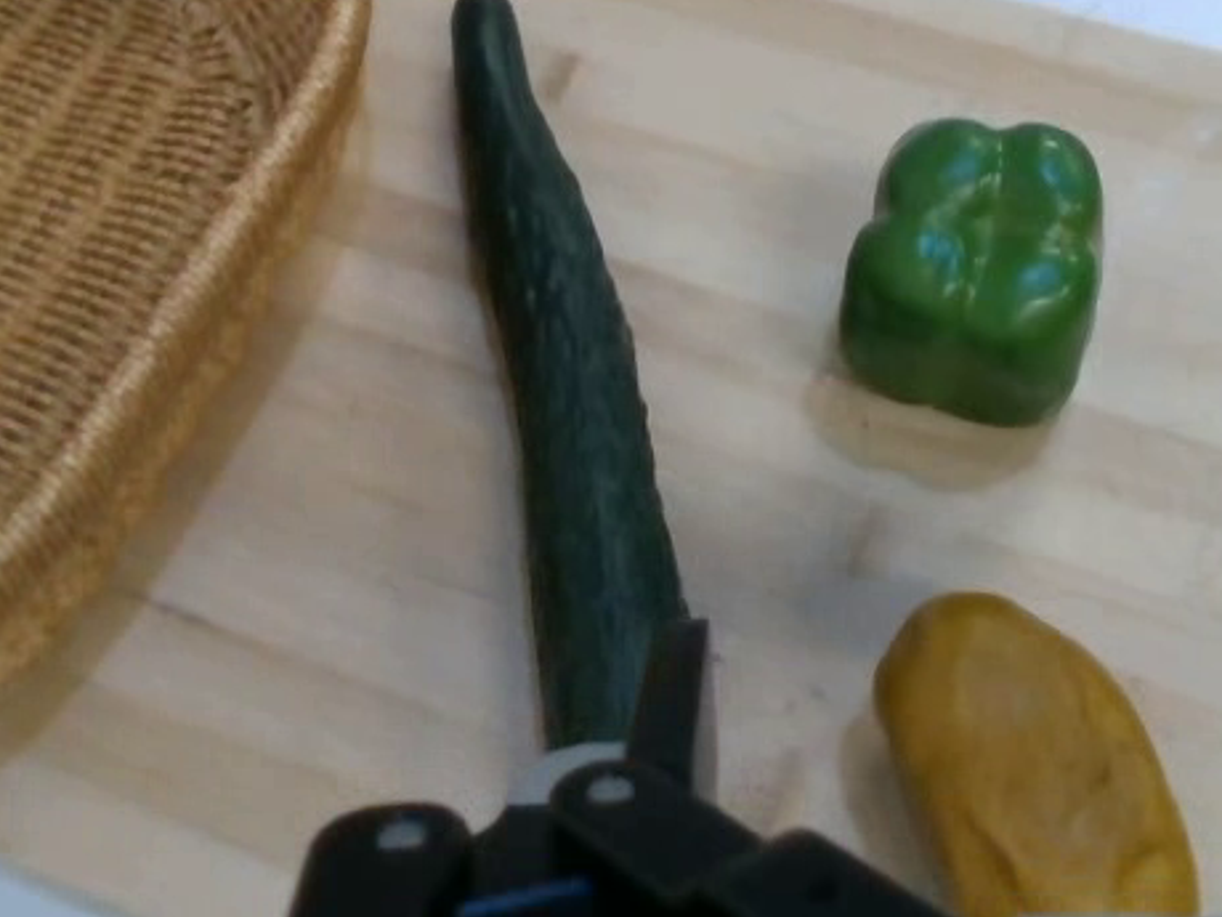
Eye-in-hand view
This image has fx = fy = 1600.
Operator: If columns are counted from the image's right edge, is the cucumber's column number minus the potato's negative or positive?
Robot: positive
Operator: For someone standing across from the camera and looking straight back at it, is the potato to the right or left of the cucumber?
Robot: left
